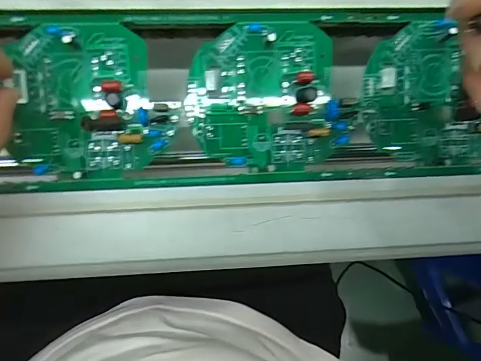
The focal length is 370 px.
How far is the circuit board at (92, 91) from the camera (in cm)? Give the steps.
Opposite edges: (16, 112), (179, 112)
True span ≈ 8.9 cm
Apparent span = 179 - 16 = 163 px
Depth = focal length × true span / apparent span = 370 × 8.9 / 163 = 20.2 cm
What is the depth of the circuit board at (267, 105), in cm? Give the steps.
Opposite edges: (187, 121), (352, 121)
True span ≈ 9.5 cm
Apparent span = 352 - 187 = 165 px
Depth = focal length × true span / apparent span = 370 × 9.5 / 165 = 21.3 cm
